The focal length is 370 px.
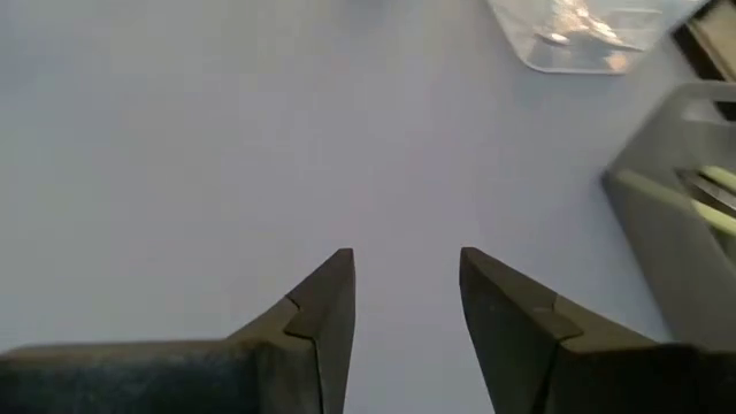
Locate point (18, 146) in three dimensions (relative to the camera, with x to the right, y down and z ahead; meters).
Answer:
(-0.226, -0.039, 0.241)

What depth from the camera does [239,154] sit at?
0.26m

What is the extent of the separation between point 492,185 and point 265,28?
24.5cm

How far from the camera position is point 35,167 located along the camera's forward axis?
234 mm

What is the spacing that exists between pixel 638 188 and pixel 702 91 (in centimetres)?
7.3

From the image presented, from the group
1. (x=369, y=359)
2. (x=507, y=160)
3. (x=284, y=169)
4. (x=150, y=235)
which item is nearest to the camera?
(x=369, y=359)

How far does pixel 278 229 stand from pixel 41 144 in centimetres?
16.9

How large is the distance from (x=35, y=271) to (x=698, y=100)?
16.48 inches

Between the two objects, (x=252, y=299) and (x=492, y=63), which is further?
(x=492, y=63)

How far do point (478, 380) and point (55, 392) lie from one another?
0.671ft

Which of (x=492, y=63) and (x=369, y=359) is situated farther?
(x=492, y=63)

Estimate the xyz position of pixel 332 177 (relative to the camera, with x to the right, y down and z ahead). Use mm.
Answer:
(-22, -20, 260)

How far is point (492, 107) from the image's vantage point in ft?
1.05

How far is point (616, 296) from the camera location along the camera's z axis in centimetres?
24.0

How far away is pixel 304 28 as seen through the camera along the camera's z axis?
1.134ft

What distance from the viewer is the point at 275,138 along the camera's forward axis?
271mm

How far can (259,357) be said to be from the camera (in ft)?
0.12

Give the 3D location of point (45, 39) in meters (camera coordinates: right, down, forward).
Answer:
(-0.256, -0.133, 0.296)

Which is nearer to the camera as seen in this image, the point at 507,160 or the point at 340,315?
the point at 340,315

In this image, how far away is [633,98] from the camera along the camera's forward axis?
1.159 ft

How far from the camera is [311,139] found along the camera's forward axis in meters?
0.28

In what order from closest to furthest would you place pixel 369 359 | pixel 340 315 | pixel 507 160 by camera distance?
pixel 340 315
pixel 369 359
pixel 507 160

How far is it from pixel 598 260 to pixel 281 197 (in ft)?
0.72
